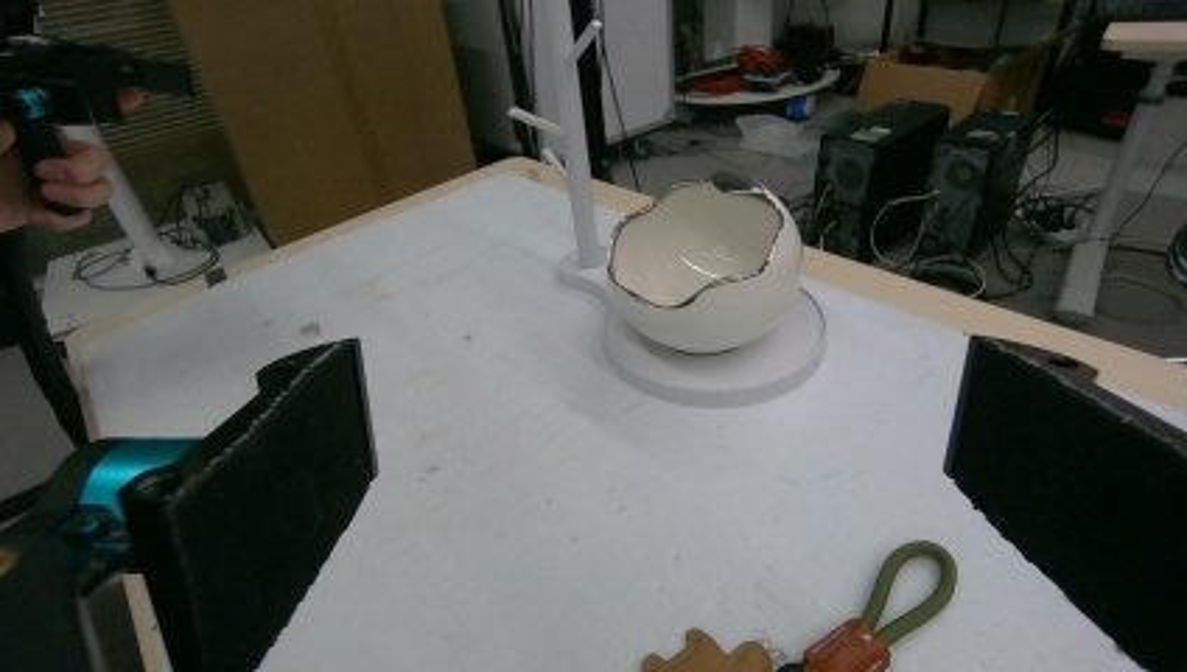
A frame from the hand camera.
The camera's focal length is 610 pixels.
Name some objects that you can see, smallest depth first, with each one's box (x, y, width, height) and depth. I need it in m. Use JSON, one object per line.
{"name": "white stand with hooks", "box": [510, 3, 316, 406], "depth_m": 0.417}
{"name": "white ceramic bowl", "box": [607, 176, 196, 177], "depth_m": 0.461}
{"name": "black computer tower", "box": [921, 109, 115, 149], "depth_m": 1.540}
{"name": "black computer tower", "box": [806, 101, 143, 159], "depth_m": 1.571}
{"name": "brown cardboard panel", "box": [171, 0, 302, 244], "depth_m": 1.838}
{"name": "cardboard box", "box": [857, 34, 207, 92], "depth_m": 2.173}
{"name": "brown cardboard panel", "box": [983, 34, 81, 78], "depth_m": 2.250}
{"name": "brown cardboard panel", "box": [857, 56, 128, 70], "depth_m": 2.433}

